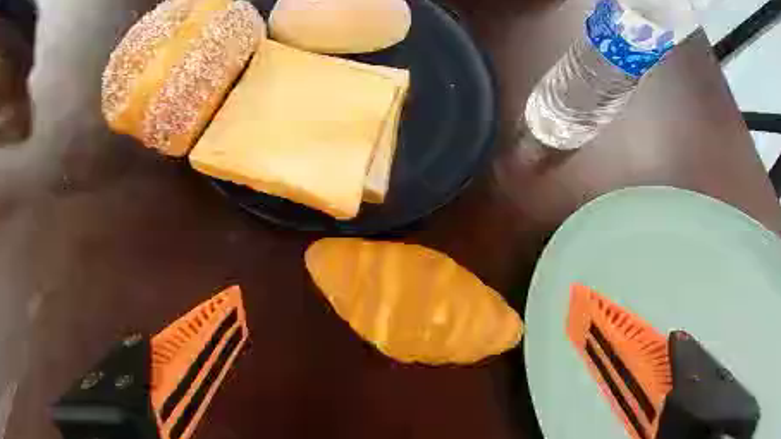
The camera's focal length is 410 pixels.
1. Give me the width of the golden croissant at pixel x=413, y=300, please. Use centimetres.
~6.8 centimeters
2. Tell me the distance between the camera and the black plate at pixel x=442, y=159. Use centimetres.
~31.8 centimeters
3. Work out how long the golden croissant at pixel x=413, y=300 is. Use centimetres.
~12.4 centimeters
